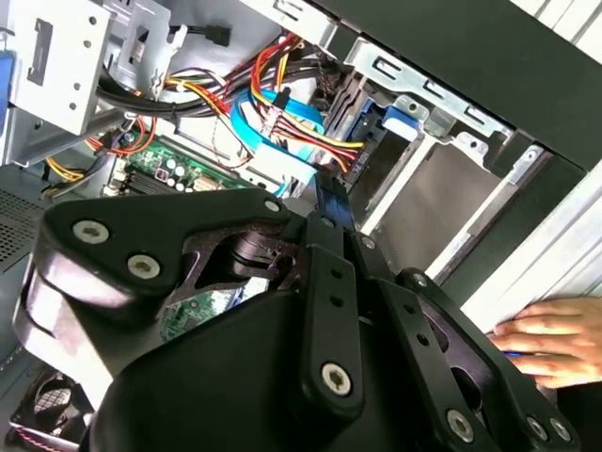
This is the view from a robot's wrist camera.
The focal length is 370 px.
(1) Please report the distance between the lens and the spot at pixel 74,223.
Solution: 0.071 m
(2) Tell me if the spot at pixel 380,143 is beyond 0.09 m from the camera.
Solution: yep
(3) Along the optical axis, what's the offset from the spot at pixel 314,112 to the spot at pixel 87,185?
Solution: 0.138 m
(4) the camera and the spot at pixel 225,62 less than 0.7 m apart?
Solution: yep
